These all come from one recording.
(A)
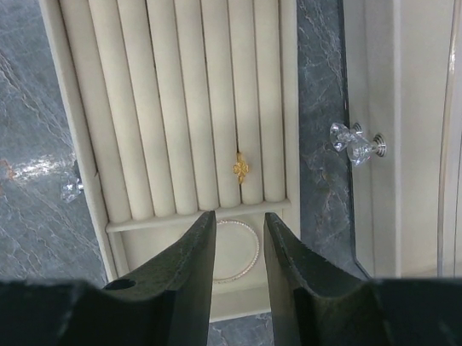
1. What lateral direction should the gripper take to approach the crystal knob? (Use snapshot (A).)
Right
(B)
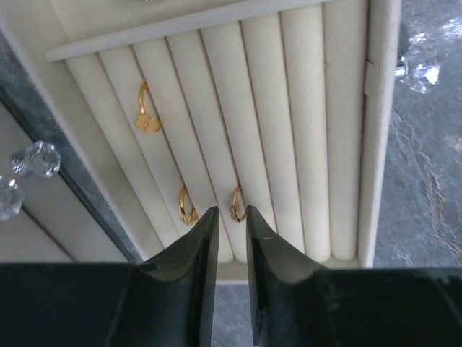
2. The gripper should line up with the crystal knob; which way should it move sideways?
Left
